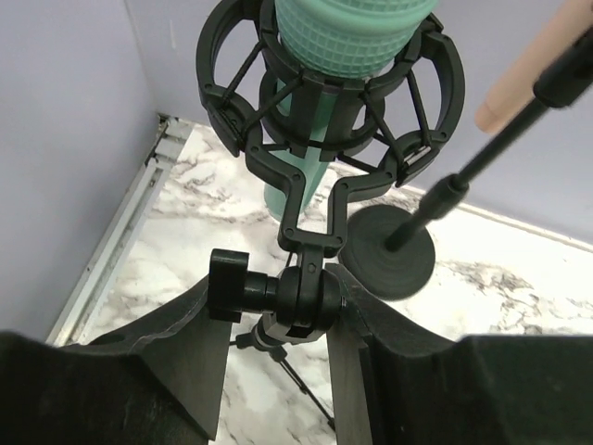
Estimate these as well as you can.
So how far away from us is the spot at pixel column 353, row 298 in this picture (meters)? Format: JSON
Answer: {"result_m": 0.101}
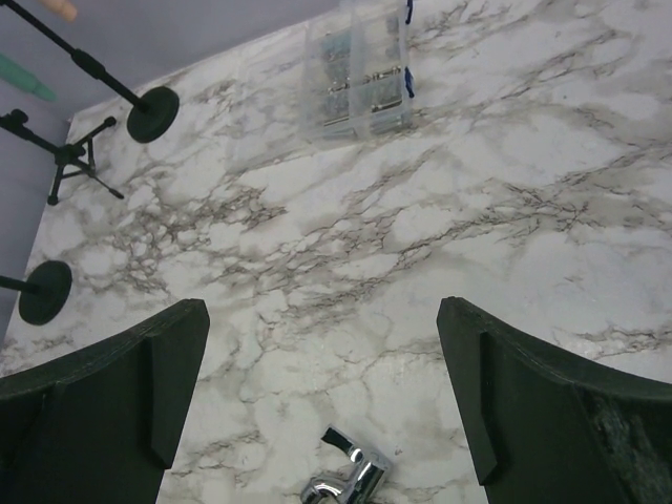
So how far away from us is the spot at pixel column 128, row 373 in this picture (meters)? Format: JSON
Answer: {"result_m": 0.094}
